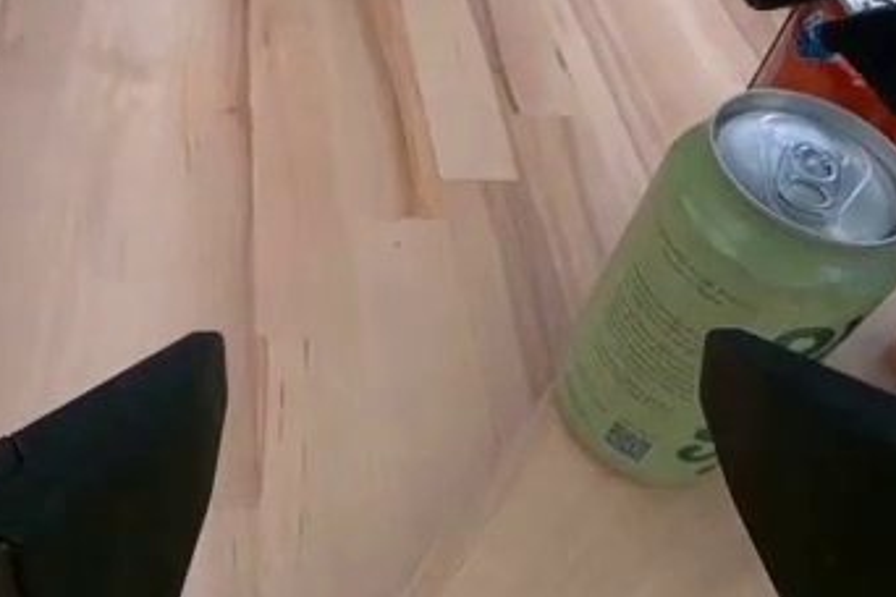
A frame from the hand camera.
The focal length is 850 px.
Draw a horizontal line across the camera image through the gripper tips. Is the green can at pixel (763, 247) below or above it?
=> above
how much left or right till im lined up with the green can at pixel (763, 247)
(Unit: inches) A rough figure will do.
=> 3 to the right
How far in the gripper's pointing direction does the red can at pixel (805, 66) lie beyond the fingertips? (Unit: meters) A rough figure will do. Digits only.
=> 0.18
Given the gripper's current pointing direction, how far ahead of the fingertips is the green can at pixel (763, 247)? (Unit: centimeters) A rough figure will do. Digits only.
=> 9
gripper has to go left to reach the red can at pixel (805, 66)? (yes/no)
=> no
